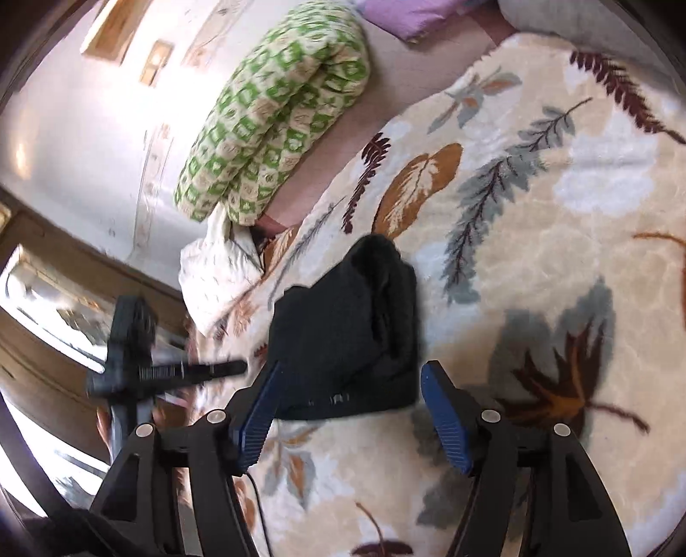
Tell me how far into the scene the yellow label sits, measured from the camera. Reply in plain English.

This image doesn't seem to have a yellow label in it.

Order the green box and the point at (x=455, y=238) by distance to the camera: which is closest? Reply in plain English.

I can't answer that: there isn't a green box in the photo.

